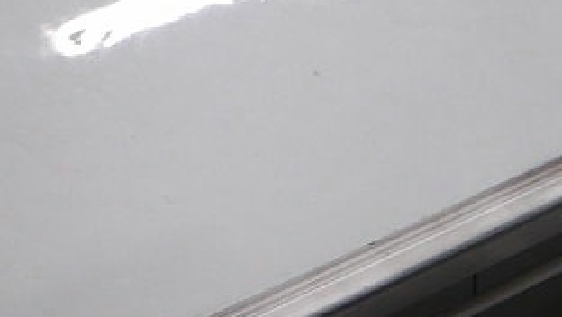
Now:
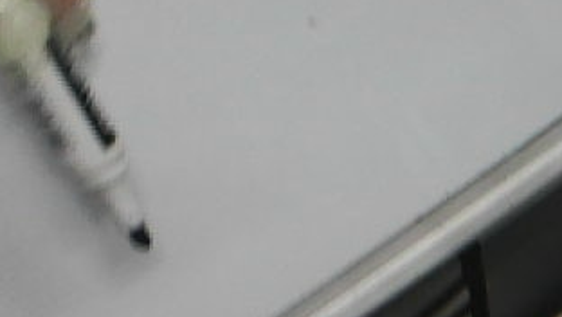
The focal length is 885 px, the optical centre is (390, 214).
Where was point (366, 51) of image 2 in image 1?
[346, 107]
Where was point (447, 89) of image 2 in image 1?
[403, 148]
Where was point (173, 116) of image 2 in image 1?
[205, 121]
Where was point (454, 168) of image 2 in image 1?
[403, 211]
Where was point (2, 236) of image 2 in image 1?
[70, 179]
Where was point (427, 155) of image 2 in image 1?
[383, 196]
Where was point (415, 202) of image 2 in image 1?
[370, 231]
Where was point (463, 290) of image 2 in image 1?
out of view
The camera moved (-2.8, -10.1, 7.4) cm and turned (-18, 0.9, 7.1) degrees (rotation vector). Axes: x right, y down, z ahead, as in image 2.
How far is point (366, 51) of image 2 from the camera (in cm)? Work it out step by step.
Match in image 1: (346, 107)
Lens distortion: small
Corrected for the turn = (346, 107) rotated by (18, -0.9, -7.1) degrees = (295, -188)
Disparity in y = -188 − 51 = -239 px
Pixels from centre = -188 − 214 = -402 px
Depth = (focal length × move down − pixels from centre × move ahead) / disparity = (885 × (-10.1) − (-402) × 7.4) / (-239) = (-8938.5 − (-2974.8)) / (-239) = -5963.7 / (-239) = 25.0 cm
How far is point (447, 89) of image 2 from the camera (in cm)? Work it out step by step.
Match in image 1: (403, 148)
Lens distortion: small
Corrected for the turn = (403, 148) rotated by (18, -0.9, -7.1) degrees = (362, -148)
Disparity in y = -148 − 89 = -237 px
Pixels from centre = -148 − 214 = -362 px
Depth = (focal length × move down − pixels from centre × move ahead) / disparity = (885 × (-10.1) − (-362) × 7.4) / (-237) = (-8938.5 − (-2678.8)) / (-237) = -6259.7 / (-237) = 26.4 cm
